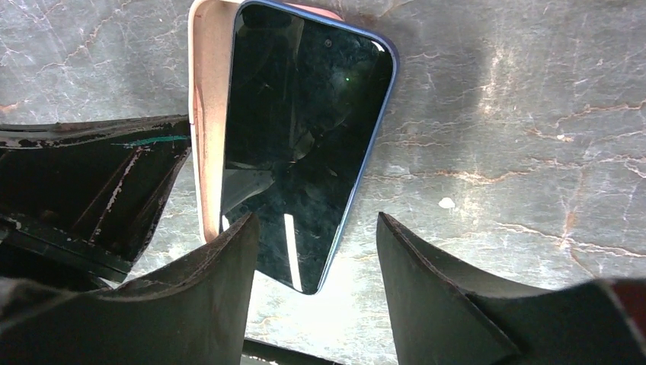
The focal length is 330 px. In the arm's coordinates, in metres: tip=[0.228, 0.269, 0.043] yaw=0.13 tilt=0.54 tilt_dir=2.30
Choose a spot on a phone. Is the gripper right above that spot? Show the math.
Phone: at (315, 66)
Going straight down, the gripper lands at: (328, 203)
Gap right in the picture ≈ -0.004 m
Gap up in the picture ≈ 0.066 m
Picture right, in the arm's axes = (cos(yaw), sin(yaw)) = (cos(0.13), sin(0.13)) = (0.992, 0.130)
Picture up, in the arm's axes = (-sin(yaw), cos(yaw)) = (-0.130, 0.992)
Move = gap right × picture right + gap up × picture up = -0.004 × (0.992, 0.130) + 0.066 × (-0.130, 0.992) = (-0.013, 0.065) m
Goal = tip + move = (0.228, 0.269) + (-0.013, 0.065) = (0.215, 0.334) m
Length of the move = √((-0.013)² + 0.065²) = 0.066 m
Lined up (within 0.02 m)? 0.066 ≥ 0.02, so no
